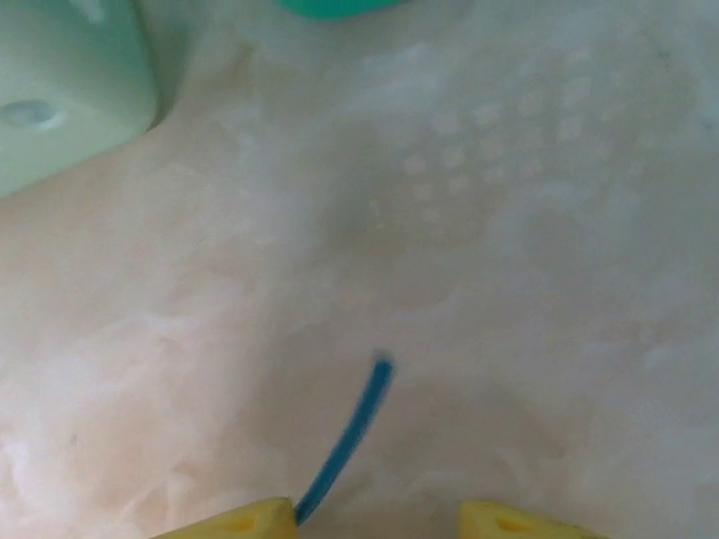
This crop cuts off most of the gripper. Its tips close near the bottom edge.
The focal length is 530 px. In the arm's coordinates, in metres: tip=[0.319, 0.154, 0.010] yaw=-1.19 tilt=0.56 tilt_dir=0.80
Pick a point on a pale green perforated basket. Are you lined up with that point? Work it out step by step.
Pale green perforated basket: at (27, 107)
Going straight down, the gripper lands at: (381, 518)
Gap right in the image: about -0.053 m
Gap up in the image: about 0.072 m
Image right, in the arm's axes = (cos(yaw), sin(yaw)) = (cos(-1.19), sin(-1.19)) = (0.372, -0.928)
Image up, in the arm's axes = (-sin(yaw), cos(yaw)) = (0.928, 0.372)
Move = gap right * image right + gap up * image up = -0.053 * (0.372, -0.928) + 0.072 * (0.928, 0.372) = (0.047, 0.076) m
Goal = tip + move = (0.319, 0.154) + (0.047, 0.076) = (0.366, 0.230) m
Length of the move = sqrt(0.047^2 + 0.076^2) = 0.089 m
Lined up (within 0.02 m)? 0.089 >= 0.02, so no
